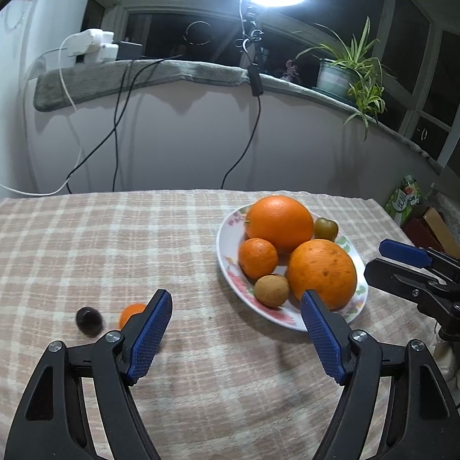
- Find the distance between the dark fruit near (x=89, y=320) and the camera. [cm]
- 13.5 centimetres, roughly.
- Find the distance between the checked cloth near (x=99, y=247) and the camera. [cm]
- 20.6 centimetres, roughly.
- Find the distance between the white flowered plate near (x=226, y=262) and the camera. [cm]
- 19.8 centimetres, roughly.
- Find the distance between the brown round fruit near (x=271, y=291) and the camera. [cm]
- 16.9 centimetres, roughly.
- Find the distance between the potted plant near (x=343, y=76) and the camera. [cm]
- 41.0 centimetres, roughly.
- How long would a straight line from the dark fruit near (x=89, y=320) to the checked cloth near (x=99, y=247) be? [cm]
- My estimate is 9.5 centimetres.
